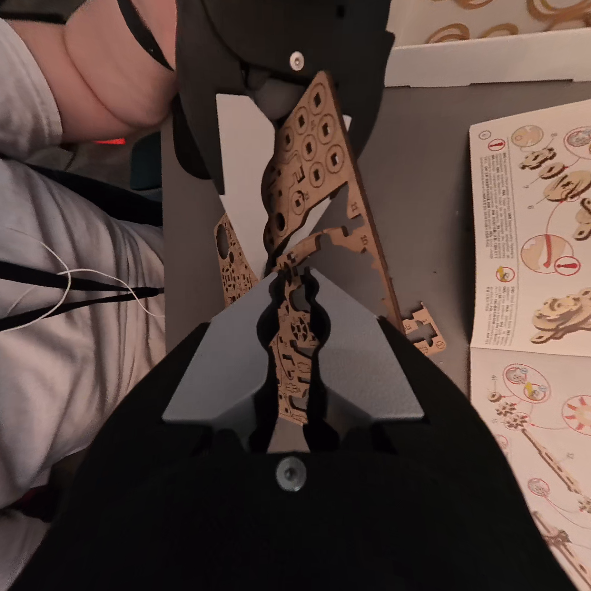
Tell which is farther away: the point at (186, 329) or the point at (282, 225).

the point at (186, 329)

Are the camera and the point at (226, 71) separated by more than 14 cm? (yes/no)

no

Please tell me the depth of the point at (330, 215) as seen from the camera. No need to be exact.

about 21 cm

